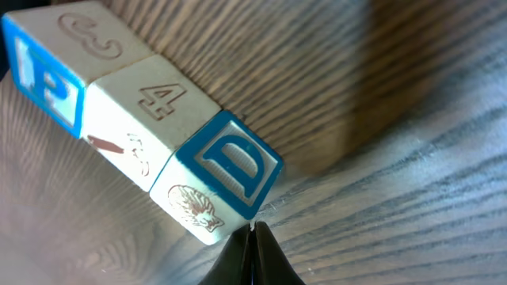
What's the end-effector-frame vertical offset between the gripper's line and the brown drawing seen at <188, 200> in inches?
Up 0.8 in.
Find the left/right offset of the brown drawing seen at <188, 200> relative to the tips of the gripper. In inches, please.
Left 0.8 in.
